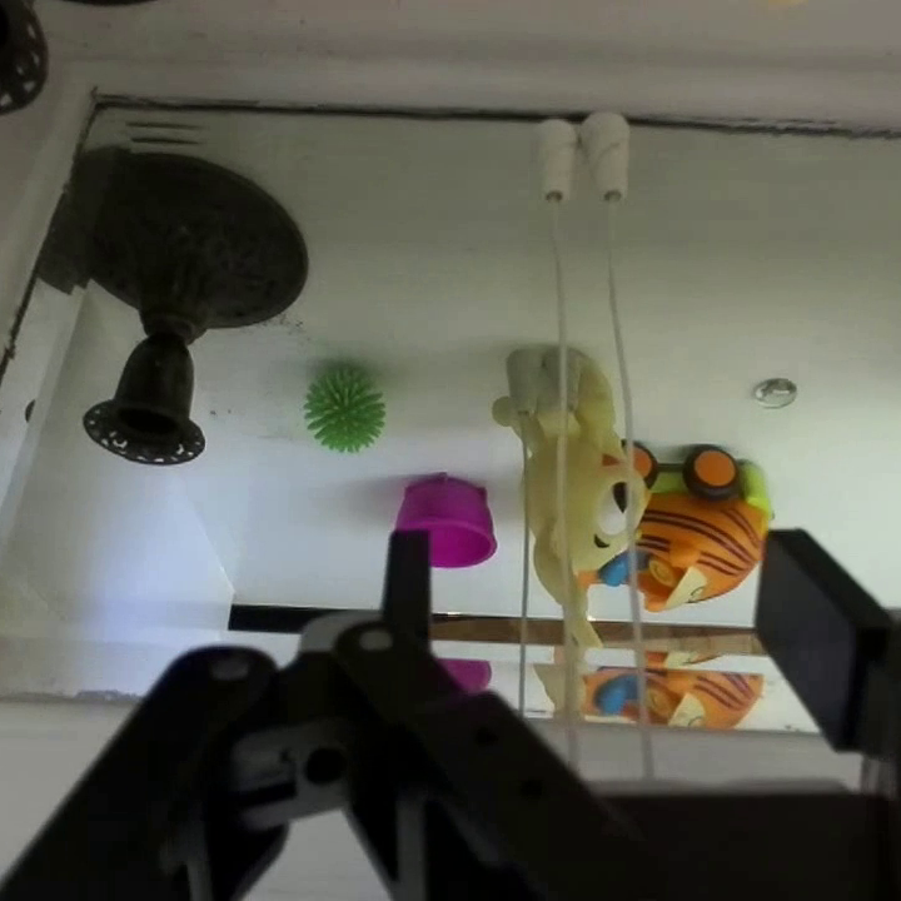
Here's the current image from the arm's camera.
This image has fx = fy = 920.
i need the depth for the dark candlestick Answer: around 33.8 centimeters
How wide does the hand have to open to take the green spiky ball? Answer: around 3.8 centimeters
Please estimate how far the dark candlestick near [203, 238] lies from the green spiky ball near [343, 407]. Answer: around 10.6 centimeters
